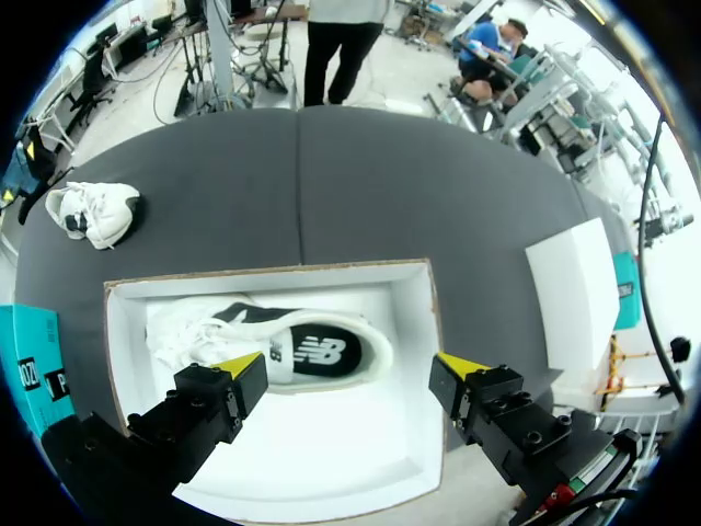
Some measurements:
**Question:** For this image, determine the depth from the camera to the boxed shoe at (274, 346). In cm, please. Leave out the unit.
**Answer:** 20.1

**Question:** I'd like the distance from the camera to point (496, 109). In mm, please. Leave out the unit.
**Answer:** 1110

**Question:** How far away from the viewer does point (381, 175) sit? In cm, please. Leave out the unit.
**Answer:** 37.1

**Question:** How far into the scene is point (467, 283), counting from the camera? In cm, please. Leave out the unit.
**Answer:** 35.8

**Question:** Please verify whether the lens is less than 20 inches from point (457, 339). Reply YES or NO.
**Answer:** YES.

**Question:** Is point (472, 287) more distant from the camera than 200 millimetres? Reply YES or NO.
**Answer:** YES.

